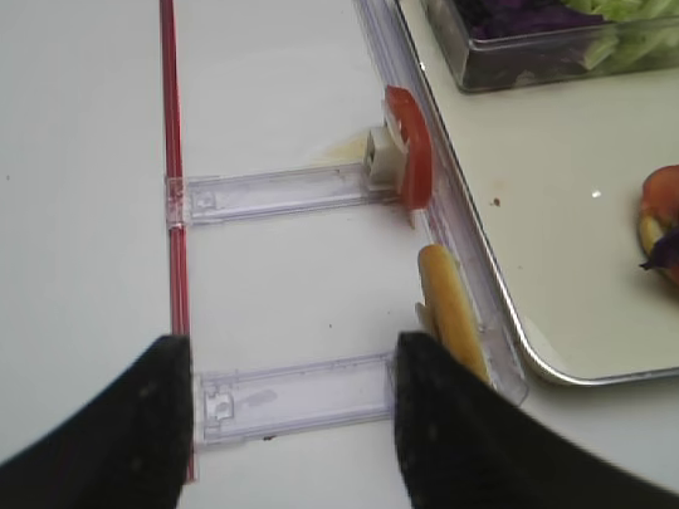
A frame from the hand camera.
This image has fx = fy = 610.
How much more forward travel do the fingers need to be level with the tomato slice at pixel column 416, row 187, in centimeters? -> 24.8 centimeters
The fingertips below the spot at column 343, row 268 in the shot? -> yes
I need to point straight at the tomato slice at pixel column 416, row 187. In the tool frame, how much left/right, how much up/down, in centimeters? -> 7.7 centimeters right and 3.8 centimeters down
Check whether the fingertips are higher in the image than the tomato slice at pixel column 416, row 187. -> no
